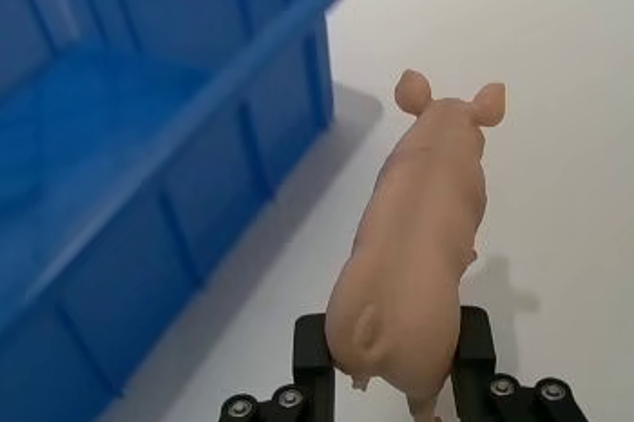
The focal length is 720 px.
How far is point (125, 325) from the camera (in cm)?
22.3
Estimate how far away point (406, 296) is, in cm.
15.4
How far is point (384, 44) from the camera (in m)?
0.37
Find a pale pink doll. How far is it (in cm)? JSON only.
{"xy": [428, 212], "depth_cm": 16.5}
